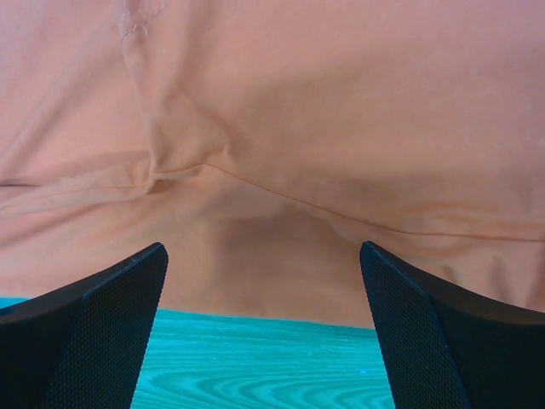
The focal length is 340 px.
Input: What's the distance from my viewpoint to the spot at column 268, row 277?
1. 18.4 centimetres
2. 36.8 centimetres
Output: 1.
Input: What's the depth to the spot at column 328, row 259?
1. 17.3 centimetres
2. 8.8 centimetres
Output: 1.
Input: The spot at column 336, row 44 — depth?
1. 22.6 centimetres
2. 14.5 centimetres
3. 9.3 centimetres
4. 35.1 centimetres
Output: 2.
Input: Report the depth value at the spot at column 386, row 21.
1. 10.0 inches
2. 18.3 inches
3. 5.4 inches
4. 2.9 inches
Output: 3.
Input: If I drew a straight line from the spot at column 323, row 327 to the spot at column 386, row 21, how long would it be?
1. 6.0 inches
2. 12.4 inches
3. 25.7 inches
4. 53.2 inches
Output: 1.
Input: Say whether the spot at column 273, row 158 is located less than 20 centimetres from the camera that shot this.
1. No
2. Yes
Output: 2.
